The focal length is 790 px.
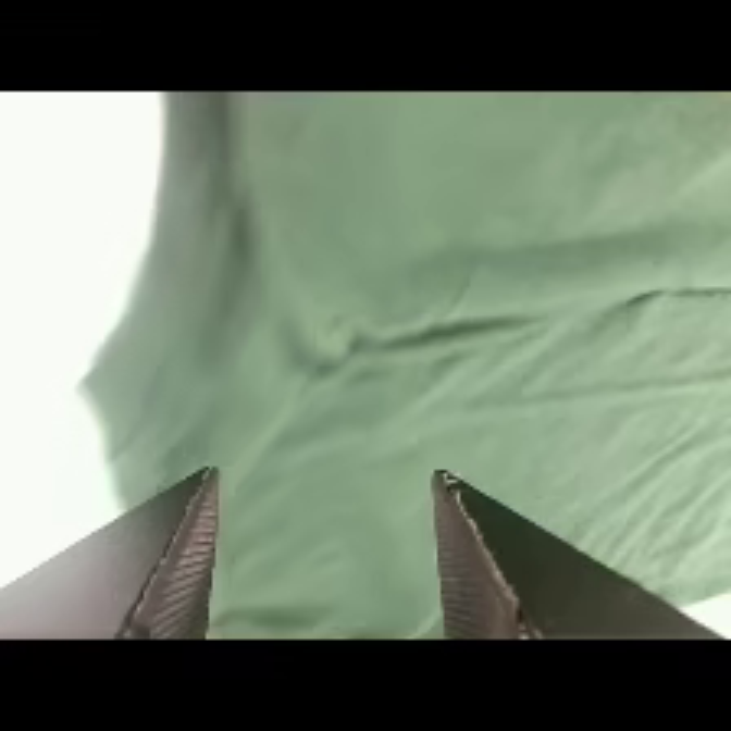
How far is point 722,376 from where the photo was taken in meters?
0.397

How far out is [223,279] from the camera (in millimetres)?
236

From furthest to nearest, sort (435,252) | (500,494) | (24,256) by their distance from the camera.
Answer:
(500,494), (435,252), (24,256)

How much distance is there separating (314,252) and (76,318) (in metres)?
0.074

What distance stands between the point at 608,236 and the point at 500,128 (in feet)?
0.255

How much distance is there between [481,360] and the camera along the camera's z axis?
1.016 ft

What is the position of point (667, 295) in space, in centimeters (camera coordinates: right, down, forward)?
(14.2, -3.6, 34.1)

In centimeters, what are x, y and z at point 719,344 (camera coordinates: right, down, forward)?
(18.3, -1.6, 37.9)

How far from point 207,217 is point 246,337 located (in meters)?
0.045

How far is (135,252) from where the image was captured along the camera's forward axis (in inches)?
8.59

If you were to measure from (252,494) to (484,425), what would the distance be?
0.105 metres

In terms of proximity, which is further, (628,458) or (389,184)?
(628,458)

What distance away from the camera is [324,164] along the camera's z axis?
0.230 metres

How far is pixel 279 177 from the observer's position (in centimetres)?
22.5

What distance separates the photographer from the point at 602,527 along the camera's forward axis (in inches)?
16.57

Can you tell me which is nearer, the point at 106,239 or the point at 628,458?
the point at 106,239

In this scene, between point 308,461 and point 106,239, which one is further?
point 308,461

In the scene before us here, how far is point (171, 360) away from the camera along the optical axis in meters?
0.244

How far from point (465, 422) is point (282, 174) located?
0.471 feet

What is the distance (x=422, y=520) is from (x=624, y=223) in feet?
0.491

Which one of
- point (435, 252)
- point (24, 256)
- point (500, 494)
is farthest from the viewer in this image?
point (500, 494)

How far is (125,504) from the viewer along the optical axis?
0.872ft

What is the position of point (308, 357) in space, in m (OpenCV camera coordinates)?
(-0.011, -0.007, 0.268)
